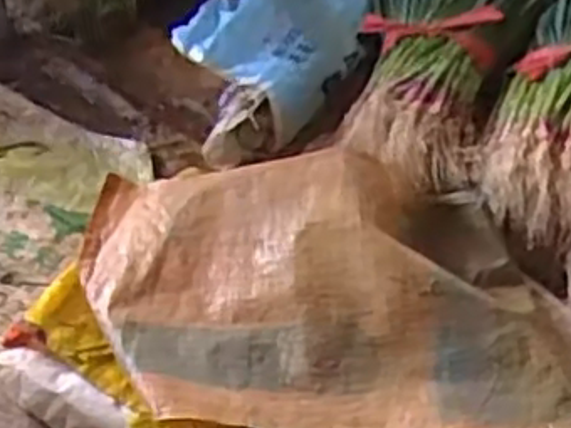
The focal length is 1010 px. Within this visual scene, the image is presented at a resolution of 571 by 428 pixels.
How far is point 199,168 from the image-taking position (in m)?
1.64

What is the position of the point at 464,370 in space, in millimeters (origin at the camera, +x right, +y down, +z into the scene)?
(233, 206, 1361)

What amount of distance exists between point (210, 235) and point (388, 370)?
1.051 feet

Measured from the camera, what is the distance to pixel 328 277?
1.41 meters

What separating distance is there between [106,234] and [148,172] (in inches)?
6.69

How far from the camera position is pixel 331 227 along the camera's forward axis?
1.44m

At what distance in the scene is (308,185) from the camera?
1.49 meters

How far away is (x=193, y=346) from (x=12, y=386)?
25.7cm

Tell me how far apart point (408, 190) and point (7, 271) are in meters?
0.62

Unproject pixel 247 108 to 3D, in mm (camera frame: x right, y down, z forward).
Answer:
(-61, -166, 1623)

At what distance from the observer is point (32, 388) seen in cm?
133.9

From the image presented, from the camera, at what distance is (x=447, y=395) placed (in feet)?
4.40

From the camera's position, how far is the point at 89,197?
5.289 ft

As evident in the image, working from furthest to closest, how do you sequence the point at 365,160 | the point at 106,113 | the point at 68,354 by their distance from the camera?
1. the point at 106,113
2. the point at 365,160
3. the point at 68,354

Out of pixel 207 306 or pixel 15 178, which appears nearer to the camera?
pixel 207 306

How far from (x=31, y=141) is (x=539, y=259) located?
83.6cm

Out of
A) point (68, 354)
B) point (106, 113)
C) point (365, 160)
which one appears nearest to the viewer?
point (68, 354)

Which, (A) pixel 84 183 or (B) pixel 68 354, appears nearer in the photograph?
(B) pixel 68 354

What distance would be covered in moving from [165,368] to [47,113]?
607 millimetres

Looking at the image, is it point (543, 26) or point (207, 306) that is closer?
point (207, 306)

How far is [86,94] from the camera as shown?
5.837 feet

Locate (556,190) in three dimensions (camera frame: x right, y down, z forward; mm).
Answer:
(374, -30, 1486)

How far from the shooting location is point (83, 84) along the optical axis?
5.848ft
